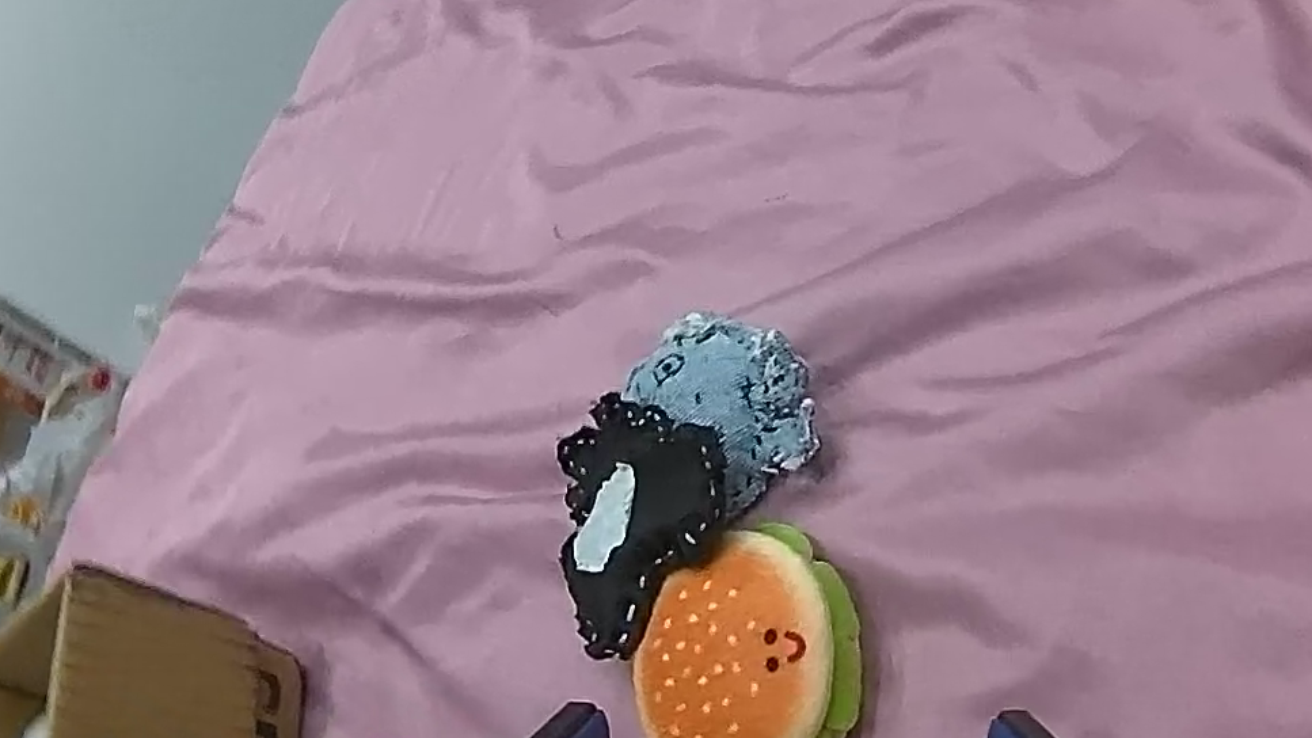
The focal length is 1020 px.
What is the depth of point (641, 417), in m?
0.252
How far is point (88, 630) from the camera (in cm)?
25.8
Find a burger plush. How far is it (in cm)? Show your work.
Position in the image: (752, 643)
Edges: (634, 672), (859, 658)
Size in pixels = √((859 - 634)² + (672 - 658)²) = 225 px
Actual size ≈ 5.0 cm
Distance = focal length × actual size / size in pixels = 1020 × 5.0 / 225 = 22.7 cm
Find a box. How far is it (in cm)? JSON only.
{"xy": [156, 692], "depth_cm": 26.9}
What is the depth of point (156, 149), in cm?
123.0
